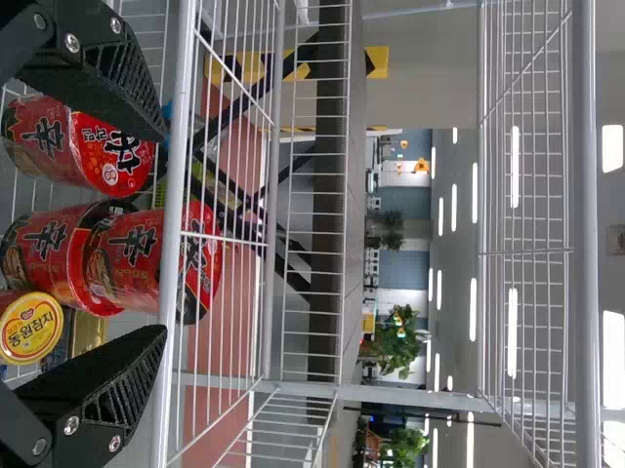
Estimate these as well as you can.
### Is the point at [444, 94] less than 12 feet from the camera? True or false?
true

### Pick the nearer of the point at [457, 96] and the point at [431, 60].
the point at [431, 60]

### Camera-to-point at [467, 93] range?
roughly 6 feet

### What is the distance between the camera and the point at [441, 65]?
roughly 5 feet

